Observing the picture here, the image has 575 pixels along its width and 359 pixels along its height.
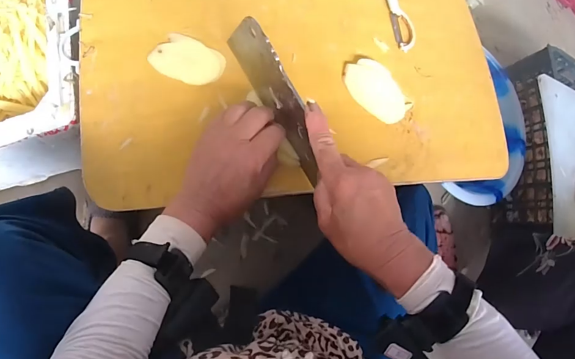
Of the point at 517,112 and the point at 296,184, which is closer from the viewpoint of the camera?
the point at 296,184

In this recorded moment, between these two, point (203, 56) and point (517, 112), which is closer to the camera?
point (203, 56)

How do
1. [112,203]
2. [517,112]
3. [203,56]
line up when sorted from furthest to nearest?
[517,112] > [203,56] > [112,203]

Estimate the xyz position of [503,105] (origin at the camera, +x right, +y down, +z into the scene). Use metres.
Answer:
(0.510, -0.191, 0.768)

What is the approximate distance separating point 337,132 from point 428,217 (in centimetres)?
18.5

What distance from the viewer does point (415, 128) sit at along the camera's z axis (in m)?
0.48

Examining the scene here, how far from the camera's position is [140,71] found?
39.0 centimetres

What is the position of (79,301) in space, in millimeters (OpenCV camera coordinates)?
(-165, 95, 255)

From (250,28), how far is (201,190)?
16.1 centimetres

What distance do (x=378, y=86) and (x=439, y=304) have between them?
28.3 cm

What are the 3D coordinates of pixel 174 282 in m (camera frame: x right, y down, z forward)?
(-0.096, 0.087, 0.301)

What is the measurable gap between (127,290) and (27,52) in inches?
14.81

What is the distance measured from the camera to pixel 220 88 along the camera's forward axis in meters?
0.41

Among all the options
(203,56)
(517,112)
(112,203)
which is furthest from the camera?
(517,112)

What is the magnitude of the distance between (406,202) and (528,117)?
0.51 meters

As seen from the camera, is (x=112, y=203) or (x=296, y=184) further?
(x=296, y=184)

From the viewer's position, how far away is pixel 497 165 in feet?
1.72

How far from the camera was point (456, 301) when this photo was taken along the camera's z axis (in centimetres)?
27.7

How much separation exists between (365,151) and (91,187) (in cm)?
31.8

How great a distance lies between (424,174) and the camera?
47.6cm

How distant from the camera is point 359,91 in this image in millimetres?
458

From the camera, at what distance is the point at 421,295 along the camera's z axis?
284 millimetres

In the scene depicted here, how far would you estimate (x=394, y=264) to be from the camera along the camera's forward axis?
296mm
